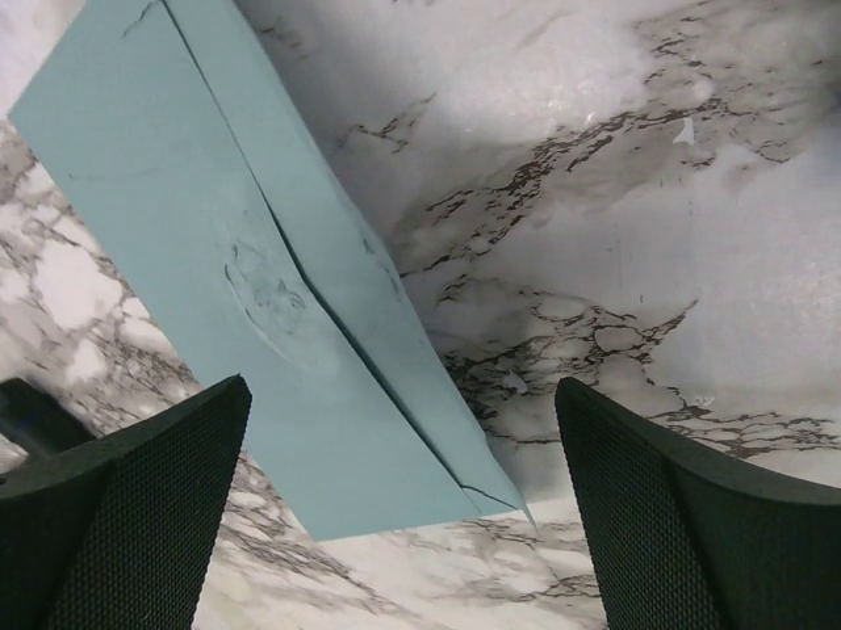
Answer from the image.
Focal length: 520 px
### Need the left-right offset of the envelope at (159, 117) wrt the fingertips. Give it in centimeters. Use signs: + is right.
-7.9

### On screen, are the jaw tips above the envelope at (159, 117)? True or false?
false

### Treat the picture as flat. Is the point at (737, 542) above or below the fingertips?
below

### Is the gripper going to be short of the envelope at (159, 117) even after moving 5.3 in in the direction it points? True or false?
false

